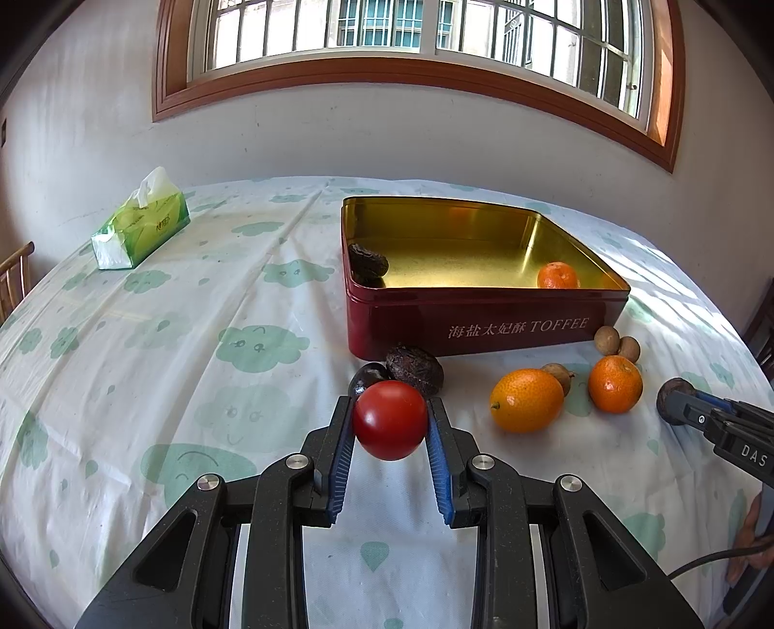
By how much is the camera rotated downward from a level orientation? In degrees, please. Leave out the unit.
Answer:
39
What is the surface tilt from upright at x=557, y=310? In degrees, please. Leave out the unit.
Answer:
2
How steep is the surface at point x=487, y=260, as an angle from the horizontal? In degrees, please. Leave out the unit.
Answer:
1
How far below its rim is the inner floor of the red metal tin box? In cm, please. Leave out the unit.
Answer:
4.8
